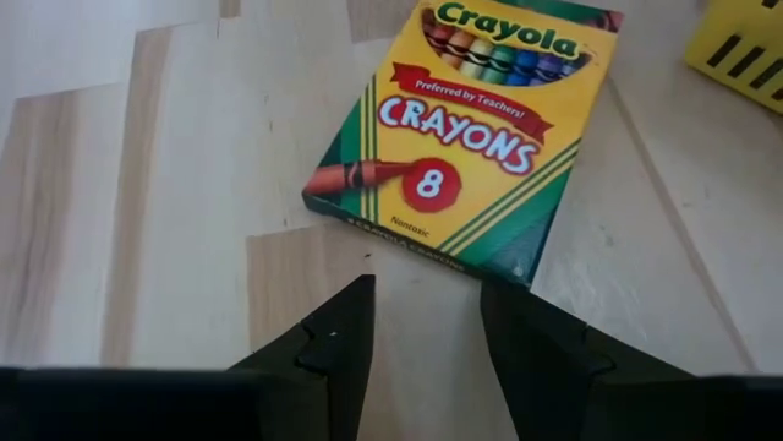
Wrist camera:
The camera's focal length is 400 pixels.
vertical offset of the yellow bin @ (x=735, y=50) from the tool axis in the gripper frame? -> The up/down offset of the yellow bin @ (x=735, y=50) from the tool axis, in the end effector's frame, is 6.3 centimeters up.
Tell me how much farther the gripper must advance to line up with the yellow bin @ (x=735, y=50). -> Only counting the approach direction, the yellow bin @ (x=735, y=50) is forward of the fingertip plane by 4.4 centimeters.
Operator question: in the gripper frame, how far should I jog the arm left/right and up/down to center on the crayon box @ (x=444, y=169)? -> The sideways and vertical offset from the gripper's axis to the crayon box @ (x=444, y=169) is 0.5 centimeters to the right and 2.8 centimeters up.
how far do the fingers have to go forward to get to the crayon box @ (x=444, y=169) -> Ignoring sideways offset, the crayon box @ (x=444, y=169) is ahead of the fingertips along the tool axis by 2.2 centimeters.
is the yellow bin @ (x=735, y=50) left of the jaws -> Nope.
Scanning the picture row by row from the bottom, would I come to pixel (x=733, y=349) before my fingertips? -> Yep.
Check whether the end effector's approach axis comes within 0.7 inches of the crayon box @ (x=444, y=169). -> Nope.
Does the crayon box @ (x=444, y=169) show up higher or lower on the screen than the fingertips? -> In the image, the crayon box @ (x=444, y=169) appears higher than the fingertips.
